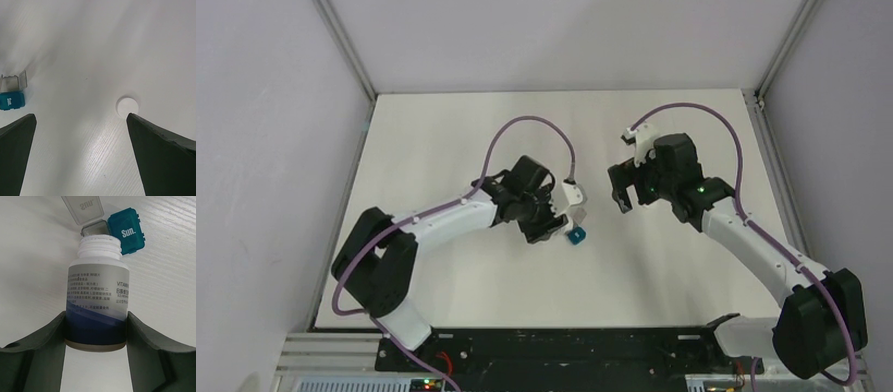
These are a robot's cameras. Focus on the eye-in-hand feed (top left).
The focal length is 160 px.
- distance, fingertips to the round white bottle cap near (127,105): 16cm.
